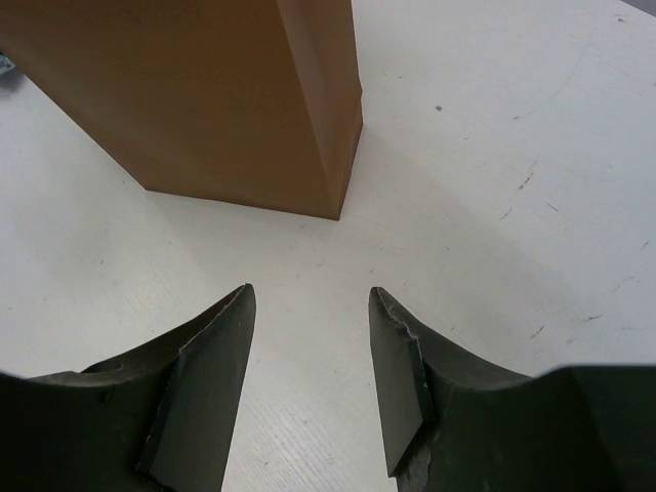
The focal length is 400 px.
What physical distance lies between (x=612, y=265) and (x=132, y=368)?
1.208 feet

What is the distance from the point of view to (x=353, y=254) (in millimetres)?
361

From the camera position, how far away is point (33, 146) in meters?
0.46

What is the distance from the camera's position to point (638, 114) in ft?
1.20

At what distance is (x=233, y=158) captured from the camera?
0.30 meters

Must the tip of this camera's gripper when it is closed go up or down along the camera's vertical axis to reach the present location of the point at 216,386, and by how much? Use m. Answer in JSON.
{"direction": "down", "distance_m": 0.017}

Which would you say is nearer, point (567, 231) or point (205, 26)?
point (205, 26)

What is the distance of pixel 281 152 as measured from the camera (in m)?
0.27

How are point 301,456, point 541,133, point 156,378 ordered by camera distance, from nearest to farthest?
1. point 156,378
2. point 301,456
3. point 541,133

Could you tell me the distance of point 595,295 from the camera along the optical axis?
320 millimetres

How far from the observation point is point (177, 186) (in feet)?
1.26

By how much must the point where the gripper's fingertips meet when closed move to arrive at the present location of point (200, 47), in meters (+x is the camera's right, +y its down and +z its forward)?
(-0.056, -0.116, 0.044)

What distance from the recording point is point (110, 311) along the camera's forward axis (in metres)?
0.38

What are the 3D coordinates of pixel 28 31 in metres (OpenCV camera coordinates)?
(-0.165, -0.121, 0.218)

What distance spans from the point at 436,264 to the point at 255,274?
0.16m

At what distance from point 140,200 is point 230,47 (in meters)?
0.27

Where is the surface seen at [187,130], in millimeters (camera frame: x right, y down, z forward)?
(-98, -84, 277)

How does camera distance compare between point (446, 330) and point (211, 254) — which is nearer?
point (446, 330)

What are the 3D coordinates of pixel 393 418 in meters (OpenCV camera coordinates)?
(0.016, 0.041, 0.099)

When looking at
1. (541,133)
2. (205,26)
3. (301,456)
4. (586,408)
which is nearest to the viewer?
(586,408)

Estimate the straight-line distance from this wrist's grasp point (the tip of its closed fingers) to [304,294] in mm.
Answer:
208

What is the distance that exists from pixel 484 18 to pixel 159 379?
49.1 cm

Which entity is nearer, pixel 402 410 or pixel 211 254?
pixel 402 410

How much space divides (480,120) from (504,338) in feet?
0.68

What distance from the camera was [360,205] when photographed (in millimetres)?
376

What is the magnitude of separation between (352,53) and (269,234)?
0.561 feet

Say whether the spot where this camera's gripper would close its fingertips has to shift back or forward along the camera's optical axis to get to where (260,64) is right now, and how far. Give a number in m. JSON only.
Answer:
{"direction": "forward", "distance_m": 0.047}
